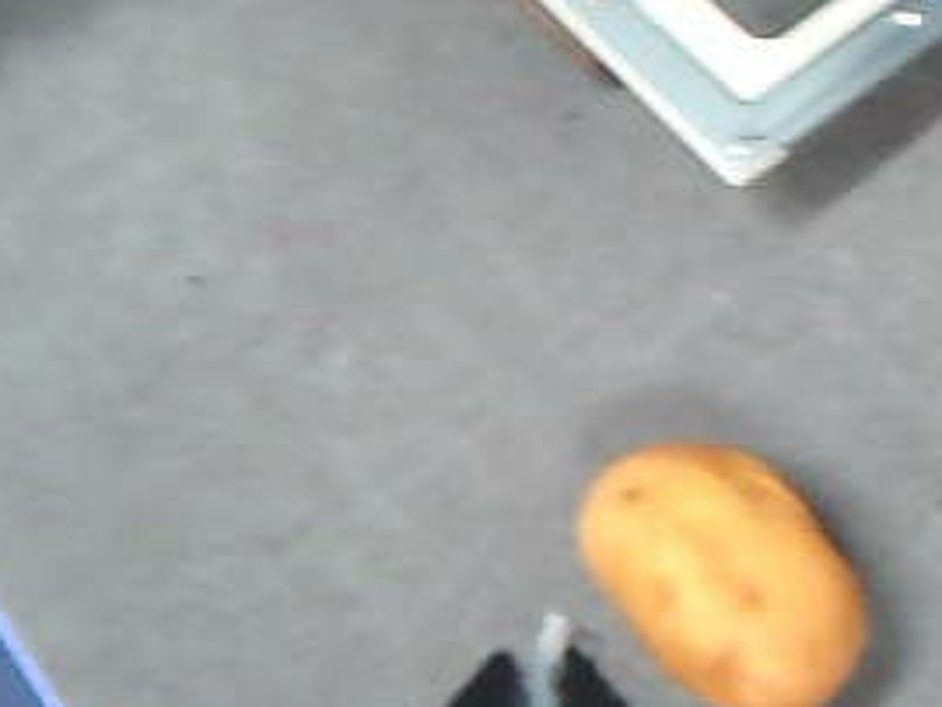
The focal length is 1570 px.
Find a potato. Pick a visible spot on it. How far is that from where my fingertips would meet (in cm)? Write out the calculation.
Where the fingertips would meet: at (541, 687), depth ≈ 13.4 cm
Potato: at (698, 537), depth ≈ 44.0 cm
Ahead = object depth - fingertip depth = 44.0 - 13.4 = 30.6 cm
Right of the fingertips ≈ 4.4 cm
Down from the fingertips ≈ 1.7 cm
Straight-line distance = sqrt(ahead^2 + right^2 + down^2) = sqrt(30.6^2 + 4.4^2 + 1.7^2) = 31.0 cm
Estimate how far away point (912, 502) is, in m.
0.497
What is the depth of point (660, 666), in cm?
47.7
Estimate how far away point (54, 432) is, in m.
0.519
